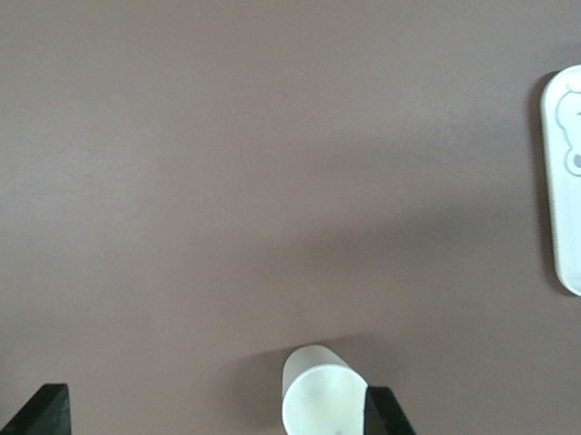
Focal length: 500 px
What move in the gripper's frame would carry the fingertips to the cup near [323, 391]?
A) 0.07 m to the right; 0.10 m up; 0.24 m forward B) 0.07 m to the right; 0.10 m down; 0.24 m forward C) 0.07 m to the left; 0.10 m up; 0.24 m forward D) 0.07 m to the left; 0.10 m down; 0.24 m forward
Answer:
B
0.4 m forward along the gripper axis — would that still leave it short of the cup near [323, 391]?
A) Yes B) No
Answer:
B
